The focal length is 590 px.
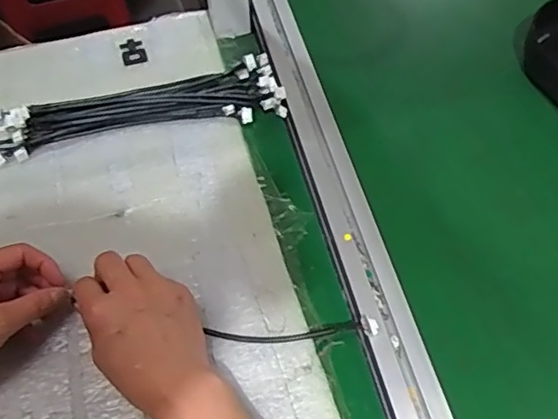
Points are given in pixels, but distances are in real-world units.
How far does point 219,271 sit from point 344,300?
104mm

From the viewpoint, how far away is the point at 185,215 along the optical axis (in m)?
0.511

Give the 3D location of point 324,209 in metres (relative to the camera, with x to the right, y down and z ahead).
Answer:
(0.041, 0.000, 0.526)

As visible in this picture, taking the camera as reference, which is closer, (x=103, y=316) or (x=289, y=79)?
(x=103, y=316)

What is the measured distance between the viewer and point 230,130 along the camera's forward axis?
1.852 ft

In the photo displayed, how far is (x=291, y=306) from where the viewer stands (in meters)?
0.461

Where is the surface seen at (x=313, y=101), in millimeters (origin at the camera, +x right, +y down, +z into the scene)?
(35, -109, 597)

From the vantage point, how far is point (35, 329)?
446 mm

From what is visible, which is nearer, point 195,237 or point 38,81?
point 195,237

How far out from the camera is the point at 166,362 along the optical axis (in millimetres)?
389

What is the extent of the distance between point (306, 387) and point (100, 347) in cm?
14.9

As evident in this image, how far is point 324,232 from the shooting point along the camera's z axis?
0.511 m

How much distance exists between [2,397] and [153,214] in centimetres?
18.1

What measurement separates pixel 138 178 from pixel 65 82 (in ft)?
0.439

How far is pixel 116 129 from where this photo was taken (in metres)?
0.563

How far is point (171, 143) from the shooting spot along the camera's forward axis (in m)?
0.554

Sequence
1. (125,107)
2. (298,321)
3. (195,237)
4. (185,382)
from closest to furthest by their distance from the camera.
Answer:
(185,382) → (298,321) → (195,237) → (125,107)

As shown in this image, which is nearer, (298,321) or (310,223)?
(298,321)

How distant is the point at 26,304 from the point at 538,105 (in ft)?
1.580

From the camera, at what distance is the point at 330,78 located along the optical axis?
604mm

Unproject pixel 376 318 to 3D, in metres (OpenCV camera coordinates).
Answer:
(0.077, 0.086, 0.465)

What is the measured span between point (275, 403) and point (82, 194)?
0.828 feet

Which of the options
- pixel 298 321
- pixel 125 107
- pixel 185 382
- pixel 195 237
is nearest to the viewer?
pixel 185 382
